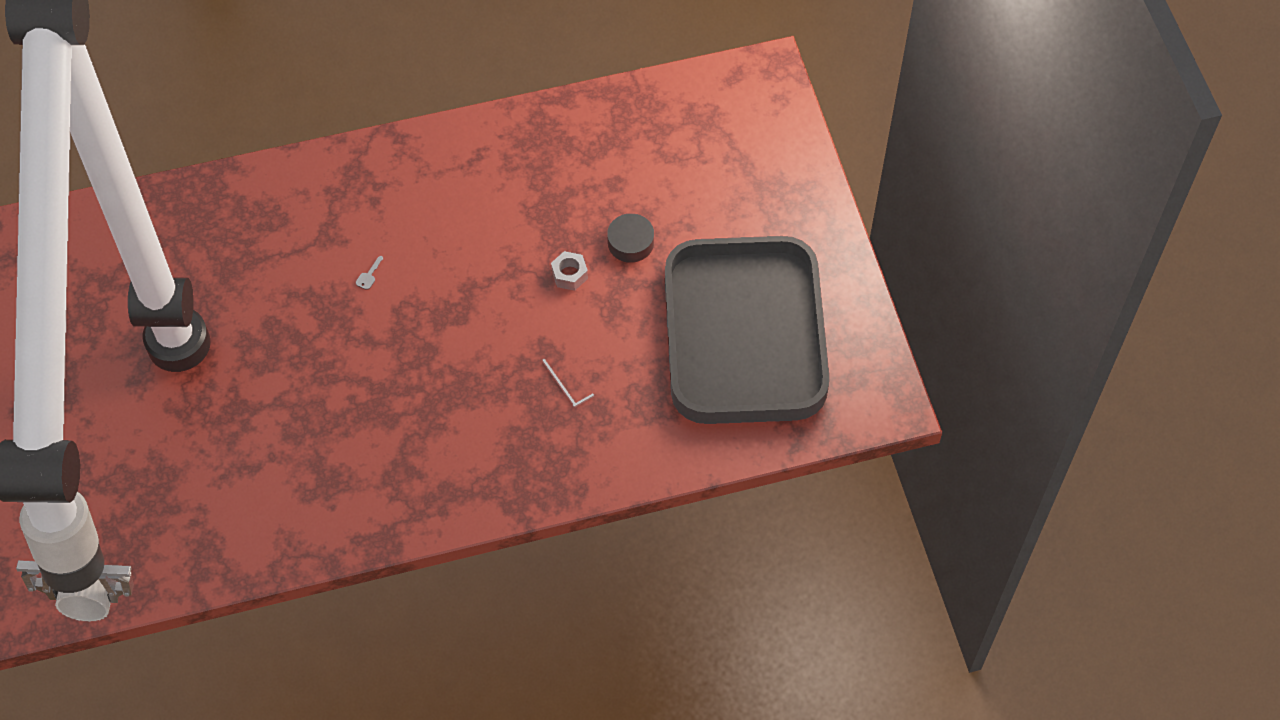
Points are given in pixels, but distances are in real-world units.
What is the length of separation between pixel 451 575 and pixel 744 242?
1028 millimetres

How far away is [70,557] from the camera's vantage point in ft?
6.04

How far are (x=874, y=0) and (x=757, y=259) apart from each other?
1.47m

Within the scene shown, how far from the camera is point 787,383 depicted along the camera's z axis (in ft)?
7.52

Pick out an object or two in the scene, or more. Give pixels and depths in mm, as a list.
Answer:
- cylinder [630, 237]: 2365 mm
- hex key [564, 389]: 2288 mm

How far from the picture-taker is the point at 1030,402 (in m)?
2.46

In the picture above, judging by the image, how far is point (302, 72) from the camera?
11.904ft

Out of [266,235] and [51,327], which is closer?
[51,327]

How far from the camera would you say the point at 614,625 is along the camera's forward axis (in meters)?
3.11

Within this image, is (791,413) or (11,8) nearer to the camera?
(11,8)

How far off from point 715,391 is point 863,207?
4.175 feet

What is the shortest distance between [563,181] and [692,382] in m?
0.32

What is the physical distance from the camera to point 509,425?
7.448ft

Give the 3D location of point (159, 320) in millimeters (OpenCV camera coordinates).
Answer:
(-537, -44, 2214)

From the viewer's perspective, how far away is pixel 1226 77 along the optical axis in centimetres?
361.5

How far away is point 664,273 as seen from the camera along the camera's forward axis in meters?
2.37

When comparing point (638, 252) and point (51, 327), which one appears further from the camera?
point (638, 252)

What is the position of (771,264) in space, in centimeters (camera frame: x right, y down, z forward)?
(15.7, -11.4, 236.8)
